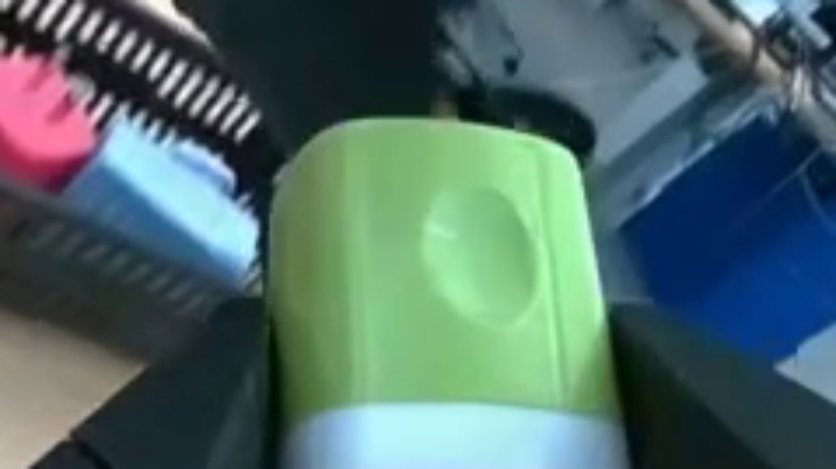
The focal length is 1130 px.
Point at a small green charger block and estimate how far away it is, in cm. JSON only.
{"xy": [442, 337], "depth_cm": 8.8}
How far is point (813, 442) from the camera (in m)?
0.072
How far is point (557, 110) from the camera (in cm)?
66.1
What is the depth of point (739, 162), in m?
3.100
